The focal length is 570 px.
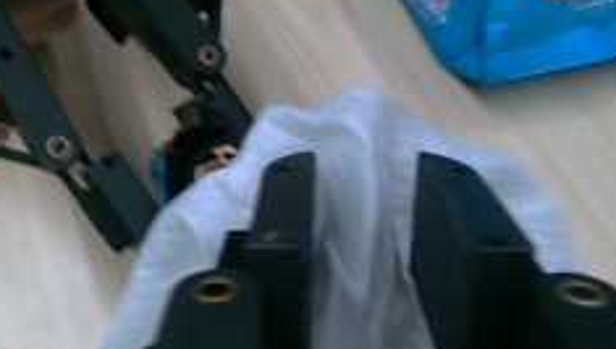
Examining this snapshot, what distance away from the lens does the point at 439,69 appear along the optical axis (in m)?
0.238

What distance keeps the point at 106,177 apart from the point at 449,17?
150mm

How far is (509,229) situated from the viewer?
0.239 feet

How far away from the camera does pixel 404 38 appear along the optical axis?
24.6cm

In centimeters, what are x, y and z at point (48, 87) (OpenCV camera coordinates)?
(-6.0, -2.0, 13.2)

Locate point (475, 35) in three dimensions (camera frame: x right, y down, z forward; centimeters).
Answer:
(6.4, -5.3, 21.5)

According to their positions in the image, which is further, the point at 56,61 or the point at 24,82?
the point at 56,61

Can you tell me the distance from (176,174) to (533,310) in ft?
0.342

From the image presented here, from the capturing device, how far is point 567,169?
0.711 feet

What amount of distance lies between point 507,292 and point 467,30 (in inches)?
6.61

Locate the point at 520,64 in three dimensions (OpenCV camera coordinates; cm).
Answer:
(7.9, -4.1, 21.0)

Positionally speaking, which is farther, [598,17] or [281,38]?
[281,38]

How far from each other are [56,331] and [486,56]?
0.171 metres

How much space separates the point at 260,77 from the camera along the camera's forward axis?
0.755ft

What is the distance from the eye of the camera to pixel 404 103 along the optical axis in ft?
0.745

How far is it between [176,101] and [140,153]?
0.088ft

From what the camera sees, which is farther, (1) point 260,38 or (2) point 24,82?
(1) point 260,38

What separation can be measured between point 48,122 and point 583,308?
117mm

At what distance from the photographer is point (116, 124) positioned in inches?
8.45

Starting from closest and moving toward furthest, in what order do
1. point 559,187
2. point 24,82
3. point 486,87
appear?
point 24,82, point 559,187, point 486,87

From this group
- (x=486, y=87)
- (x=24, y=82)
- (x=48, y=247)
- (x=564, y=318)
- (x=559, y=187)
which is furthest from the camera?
(x=486, y=87)

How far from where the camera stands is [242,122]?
0.151 m

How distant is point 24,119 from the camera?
0.130 m
